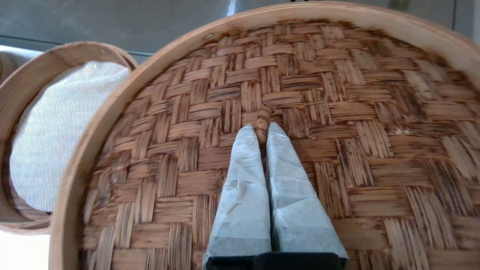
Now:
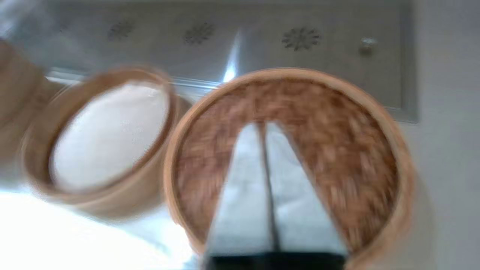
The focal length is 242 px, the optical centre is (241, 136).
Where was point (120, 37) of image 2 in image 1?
out of view
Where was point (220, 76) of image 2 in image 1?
hidden
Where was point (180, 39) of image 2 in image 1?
out of view
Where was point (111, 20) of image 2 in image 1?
out of view
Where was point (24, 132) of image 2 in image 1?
out of view
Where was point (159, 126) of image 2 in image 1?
hidden
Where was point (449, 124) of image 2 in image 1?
out of view
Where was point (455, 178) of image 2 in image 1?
out of view
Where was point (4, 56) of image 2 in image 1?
out of view
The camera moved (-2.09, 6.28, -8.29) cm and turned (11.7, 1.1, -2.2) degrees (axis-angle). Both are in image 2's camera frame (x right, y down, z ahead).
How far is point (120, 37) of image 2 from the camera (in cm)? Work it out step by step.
Same point in image 1: out of view, so can't triangulate
Estimated depth: about 68.4 cm
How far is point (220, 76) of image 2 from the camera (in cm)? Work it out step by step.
Same point in image 1: hidden, so can't triangulate
Estimated depth: about 52.7 cm
